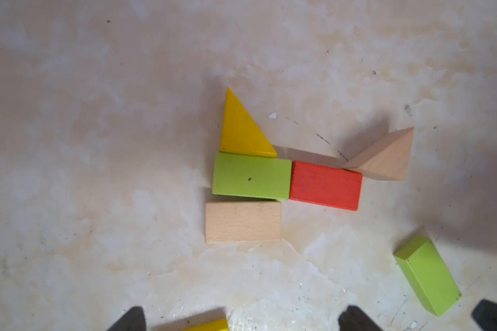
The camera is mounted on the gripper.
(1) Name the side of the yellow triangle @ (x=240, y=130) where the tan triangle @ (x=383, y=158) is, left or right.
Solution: Right
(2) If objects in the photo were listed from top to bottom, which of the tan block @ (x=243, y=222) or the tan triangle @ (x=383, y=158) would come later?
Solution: The tan block
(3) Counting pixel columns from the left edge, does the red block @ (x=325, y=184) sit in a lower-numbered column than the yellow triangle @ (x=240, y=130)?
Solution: No
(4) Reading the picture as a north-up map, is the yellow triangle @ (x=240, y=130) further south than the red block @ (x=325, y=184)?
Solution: No
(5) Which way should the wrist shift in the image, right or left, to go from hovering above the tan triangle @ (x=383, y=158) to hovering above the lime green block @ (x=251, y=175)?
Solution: Left
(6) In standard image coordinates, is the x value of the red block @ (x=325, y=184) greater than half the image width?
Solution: Yes
